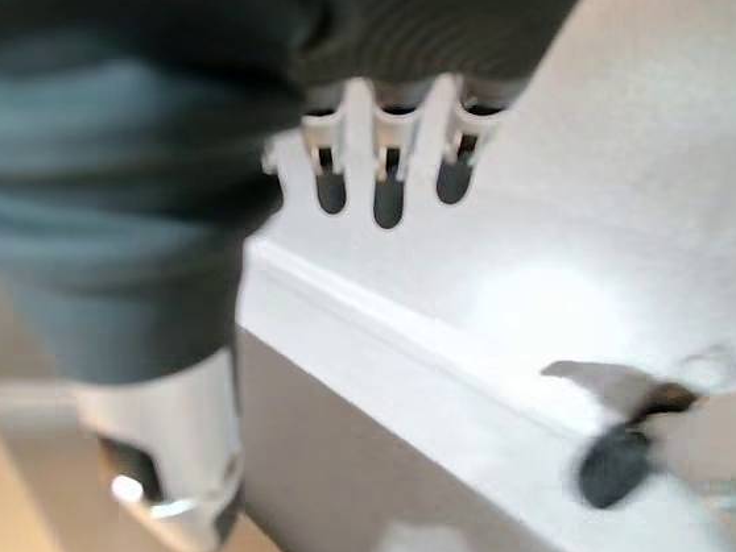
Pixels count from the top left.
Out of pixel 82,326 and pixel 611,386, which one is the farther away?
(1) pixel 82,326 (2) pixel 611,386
(2) pixel 611,386
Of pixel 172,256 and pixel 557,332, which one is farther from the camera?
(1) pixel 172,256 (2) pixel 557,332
(2) pixel 557,332
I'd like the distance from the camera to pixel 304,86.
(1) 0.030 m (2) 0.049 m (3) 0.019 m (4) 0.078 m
(4) 0.078 m
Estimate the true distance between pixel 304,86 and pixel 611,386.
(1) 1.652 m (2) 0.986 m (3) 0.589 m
(3) 0.589 m
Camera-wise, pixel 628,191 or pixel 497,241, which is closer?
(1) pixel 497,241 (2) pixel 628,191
(2) pixel 628,191
